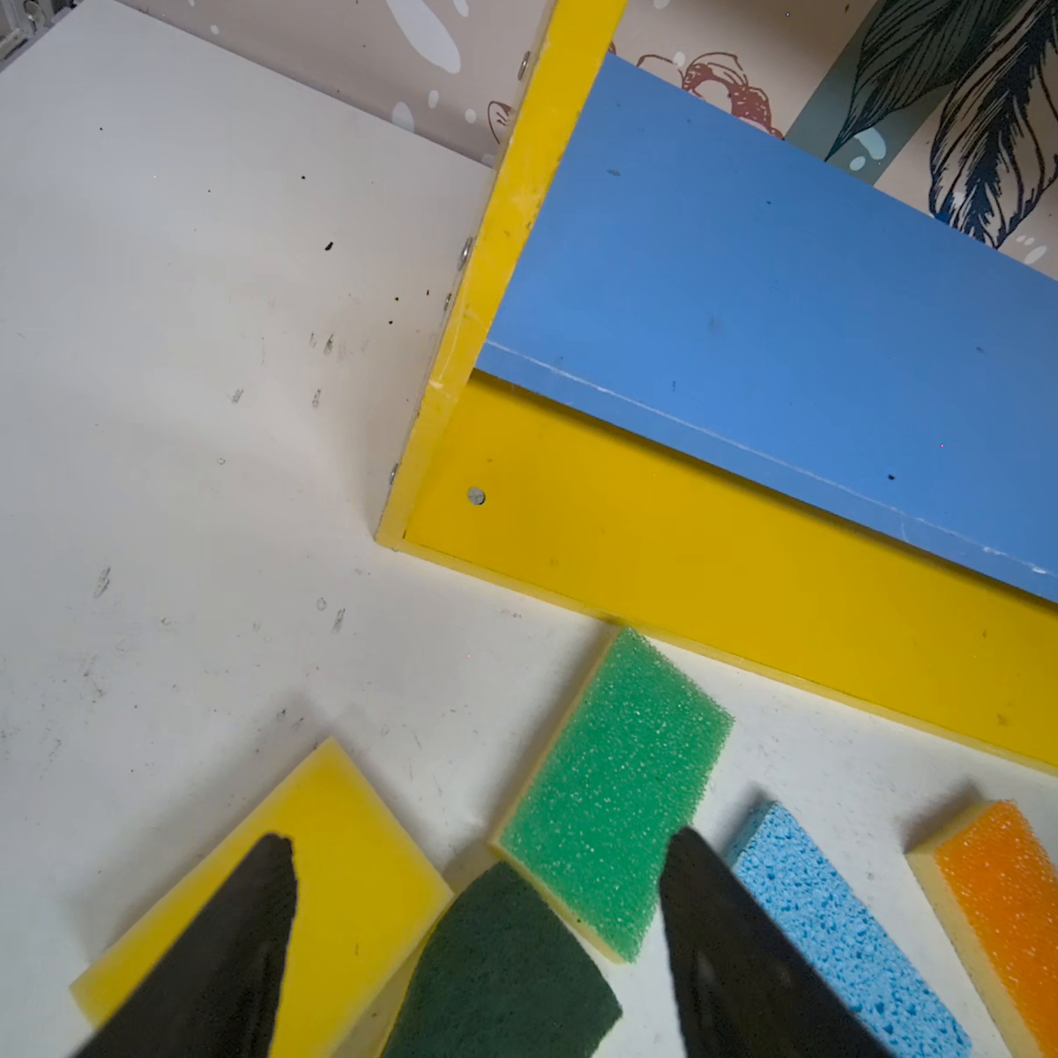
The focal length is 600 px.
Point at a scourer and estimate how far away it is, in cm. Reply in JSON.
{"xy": [616, 784], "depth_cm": 25.8}
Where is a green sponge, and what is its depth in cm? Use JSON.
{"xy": [505, 989], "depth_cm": 21.0}
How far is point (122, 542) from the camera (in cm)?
26.1
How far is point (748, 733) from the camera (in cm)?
31.3
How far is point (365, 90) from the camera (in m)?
0.471
